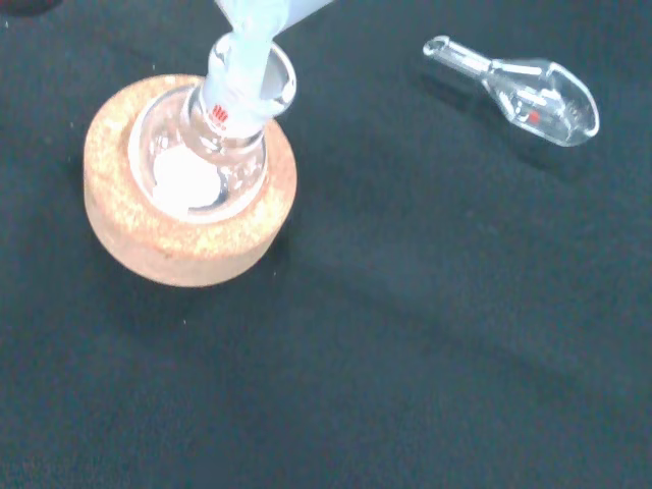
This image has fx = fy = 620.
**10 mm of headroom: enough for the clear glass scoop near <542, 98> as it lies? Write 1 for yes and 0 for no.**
0

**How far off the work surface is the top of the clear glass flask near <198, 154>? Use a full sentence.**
Measured up from the work surface, the highest point of the clear glass flask near <198, 154> is at 94 mm.

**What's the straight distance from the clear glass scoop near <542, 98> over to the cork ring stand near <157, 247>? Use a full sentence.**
The clear glass scoop near <542, 98> and the cork ring stand near <157, 247> sit about 234 mm from each other.

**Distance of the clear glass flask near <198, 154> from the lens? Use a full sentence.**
The camera sees the clear glass flask near <198, 154> at a depth of 220 mm.

